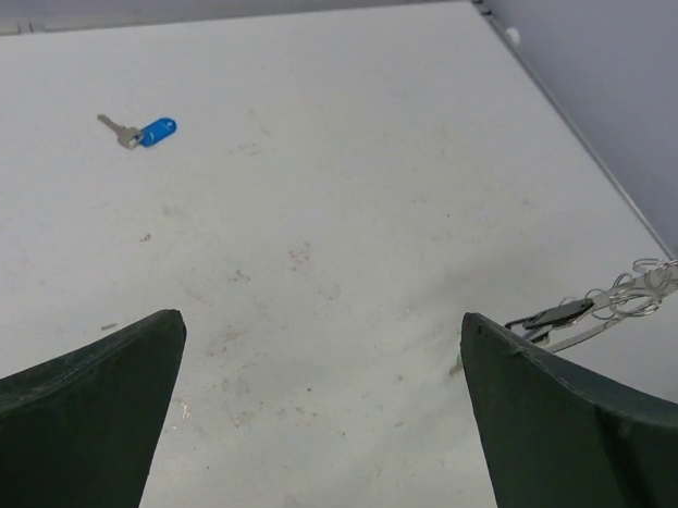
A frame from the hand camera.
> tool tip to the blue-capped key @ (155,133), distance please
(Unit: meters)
About 0.431 meters from the blue-capped key @ (155,133).
